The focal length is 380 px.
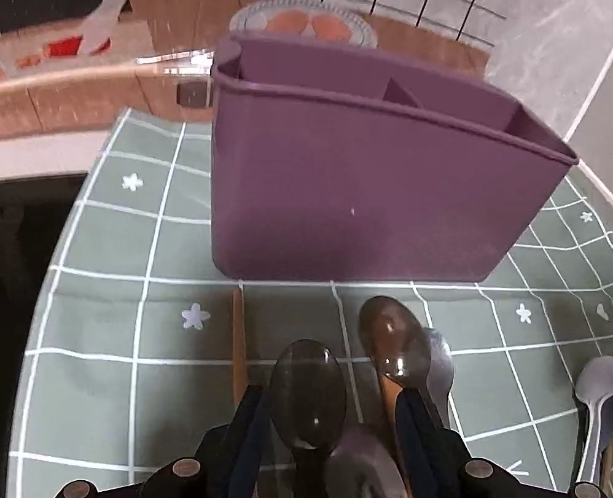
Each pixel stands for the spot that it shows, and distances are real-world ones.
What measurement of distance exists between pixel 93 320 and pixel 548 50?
42.7 cm

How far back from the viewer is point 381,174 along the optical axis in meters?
0.16

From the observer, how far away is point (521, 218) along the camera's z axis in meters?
0.19

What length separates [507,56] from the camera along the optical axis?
0.29 metres

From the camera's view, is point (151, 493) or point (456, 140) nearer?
point (151, 493)

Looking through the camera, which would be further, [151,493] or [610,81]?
[610,81]

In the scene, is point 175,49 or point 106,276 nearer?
point 106,276

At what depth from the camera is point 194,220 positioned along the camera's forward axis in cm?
22.1

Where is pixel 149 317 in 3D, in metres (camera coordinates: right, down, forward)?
(-0.075, 0.031, 0.167)

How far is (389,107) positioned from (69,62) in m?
0.28

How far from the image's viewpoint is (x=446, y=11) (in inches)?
10.21

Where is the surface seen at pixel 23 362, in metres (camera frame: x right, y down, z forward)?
(-0.132, 0.046, 0.132)

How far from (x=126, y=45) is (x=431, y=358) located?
0.31 m

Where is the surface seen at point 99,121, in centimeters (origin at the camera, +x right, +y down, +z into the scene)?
(-17.7, -11.3, 27.6)

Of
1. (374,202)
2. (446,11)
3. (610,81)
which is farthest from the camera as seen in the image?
(610,81)

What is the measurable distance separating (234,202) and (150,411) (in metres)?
0.10

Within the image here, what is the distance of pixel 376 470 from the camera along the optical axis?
13.4cm

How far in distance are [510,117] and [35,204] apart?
12.47 inches

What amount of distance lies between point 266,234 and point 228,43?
3.72 inches

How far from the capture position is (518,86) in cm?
31.2

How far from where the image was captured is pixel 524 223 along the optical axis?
192mm

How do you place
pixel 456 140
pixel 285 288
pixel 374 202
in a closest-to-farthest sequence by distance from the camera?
pixel 456 140 → pixel 374 202 → pixel 285 288

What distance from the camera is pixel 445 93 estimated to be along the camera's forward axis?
0.680 feet
